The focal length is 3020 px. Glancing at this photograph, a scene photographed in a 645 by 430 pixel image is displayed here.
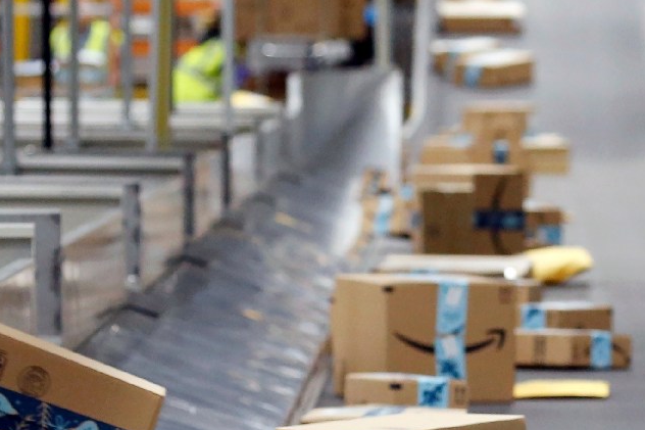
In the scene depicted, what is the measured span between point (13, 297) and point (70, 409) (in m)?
1.72

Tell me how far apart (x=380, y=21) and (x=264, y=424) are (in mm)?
20401

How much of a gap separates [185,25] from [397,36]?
11.7 meters

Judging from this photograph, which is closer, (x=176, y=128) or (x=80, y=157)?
(x=80, y=157)

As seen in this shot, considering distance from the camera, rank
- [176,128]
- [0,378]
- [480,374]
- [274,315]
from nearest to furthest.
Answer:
[0,378]
[480,374]
[274,315]
[176,128]

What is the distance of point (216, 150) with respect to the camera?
15.9 m

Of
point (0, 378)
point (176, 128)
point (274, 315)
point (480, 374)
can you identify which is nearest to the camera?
point (0, 378)

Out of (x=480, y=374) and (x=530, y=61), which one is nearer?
(x=480, y=374)

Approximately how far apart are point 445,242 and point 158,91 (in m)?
1.61

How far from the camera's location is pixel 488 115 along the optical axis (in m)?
20.7

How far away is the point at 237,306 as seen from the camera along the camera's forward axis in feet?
39.8

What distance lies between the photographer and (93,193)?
1067 centimetres

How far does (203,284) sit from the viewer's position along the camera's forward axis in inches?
496

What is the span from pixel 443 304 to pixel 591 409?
58 centimetres

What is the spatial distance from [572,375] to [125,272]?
5.43ft

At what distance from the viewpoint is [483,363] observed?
9.82 meters

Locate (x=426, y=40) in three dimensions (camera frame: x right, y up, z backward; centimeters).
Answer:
(105, 176, -3055)

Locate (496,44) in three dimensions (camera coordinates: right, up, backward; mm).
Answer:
(1750, 1714, -30414)

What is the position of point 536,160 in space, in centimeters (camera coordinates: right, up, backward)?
(172, 43, -2430)

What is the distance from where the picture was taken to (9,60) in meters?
11.5

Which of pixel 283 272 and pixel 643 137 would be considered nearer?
pixel 283 272

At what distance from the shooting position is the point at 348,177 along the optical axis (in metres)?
23.1

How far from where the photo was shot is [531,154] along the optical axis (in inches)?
938
